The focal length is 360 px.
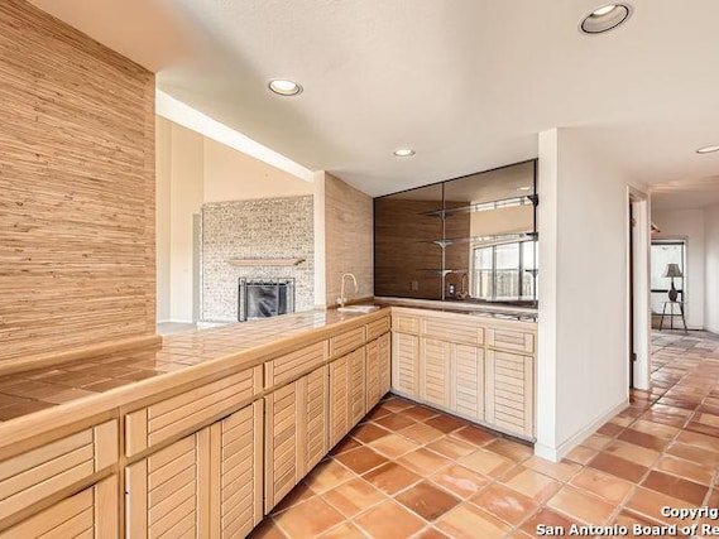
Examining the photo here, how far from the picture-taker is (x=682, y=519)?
71.2 inches

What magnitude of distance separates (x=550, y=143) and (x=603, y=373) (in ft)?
6.40

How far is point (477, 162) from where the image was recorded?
3.14 metres

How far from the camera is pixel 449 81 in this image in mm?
1805

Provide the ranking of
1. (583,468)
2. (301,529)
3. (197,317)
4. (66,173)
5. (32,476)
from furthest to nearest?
(197,317) → (583,468) → (301,529) → (66,173) → (32,476)

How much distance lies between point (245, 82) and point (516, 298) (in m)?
2.69

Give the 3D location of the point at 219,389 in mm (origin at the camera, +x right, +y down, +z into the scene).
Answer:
(-579, 498, 1541)

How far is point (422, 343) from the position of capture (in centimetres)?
331

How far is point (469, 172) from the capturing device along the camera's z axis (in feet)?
11.4

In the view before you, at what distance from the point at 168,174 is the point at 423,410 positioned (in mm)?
7598

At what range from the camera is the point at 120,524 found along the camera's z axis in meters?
1.17

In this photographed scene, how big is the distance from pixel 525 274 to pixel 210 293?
6103mm

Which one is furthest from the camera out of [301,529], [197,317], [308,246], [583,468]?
[197,317]

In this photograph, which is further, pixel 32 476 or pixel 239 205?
pixel 239 205

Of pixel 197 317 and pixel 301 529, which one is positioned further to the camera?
pixel 197 317

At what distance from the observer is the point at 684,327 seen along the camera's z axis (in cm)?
704

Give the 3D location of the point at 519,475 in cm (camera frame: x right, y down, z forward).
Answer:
(101, 129, 224)

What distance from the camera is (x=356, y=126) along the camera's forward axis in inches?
95.9

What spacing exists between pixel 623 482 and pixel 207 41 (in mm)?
3196

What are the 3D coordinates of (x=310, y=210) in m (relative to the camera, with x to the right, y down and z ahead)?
(-0.86, -1.05, 6.48)

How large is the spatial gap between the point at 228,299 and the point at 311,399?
18.0 feet

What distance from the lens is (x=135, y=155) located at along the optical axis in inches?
70.8
